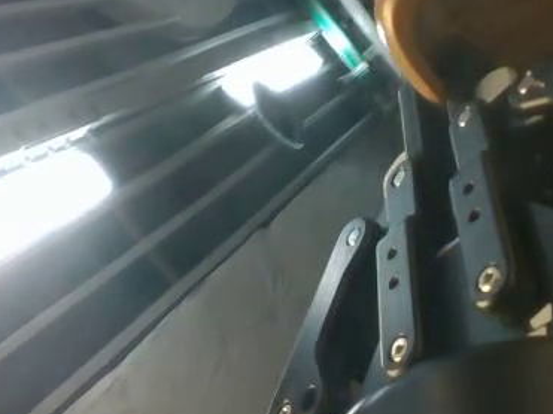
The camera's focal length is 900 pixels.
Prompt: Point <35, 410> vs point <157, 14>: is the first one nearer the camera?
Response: yes

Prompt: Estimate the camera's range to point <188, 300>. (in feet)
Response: approximately 8.6 feet

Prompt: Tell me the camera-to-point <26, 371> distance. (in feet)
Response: approximately 7.1 feet

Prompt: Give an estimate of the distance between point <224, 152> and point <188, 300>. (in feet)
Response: approximately 2.7 feet

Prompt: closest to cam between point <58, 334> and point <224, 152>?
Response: point <58, 334>

